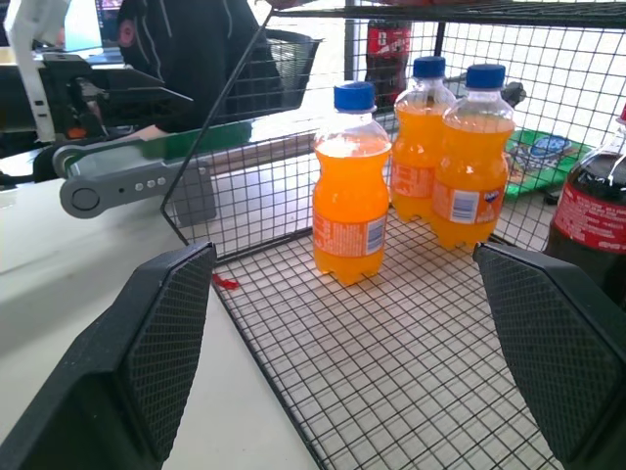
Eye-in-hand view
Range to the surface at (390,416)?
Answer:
~23.0cm
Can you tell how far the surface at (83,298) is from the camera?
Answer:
~34.2cm
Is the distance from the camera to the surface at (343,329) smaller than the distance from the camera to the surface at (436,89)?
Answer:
yes
